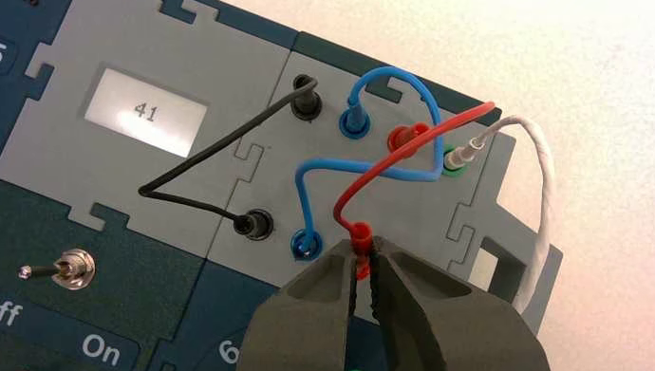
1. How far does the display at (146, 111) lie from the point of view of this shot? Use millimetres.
about 184 mm
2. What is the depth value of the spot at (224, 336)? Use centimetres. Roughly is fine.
about 18 cm
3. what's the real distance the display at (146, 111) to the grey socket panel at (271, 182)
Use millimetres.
about 65 mm
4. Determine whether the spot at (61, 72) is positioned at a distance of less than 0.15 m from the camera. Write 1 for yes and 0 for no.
0
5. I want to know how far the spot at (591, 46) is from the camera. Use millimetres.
about 282 mm
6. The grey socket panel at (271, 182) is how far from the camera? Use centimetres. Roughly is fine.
about 18 cm
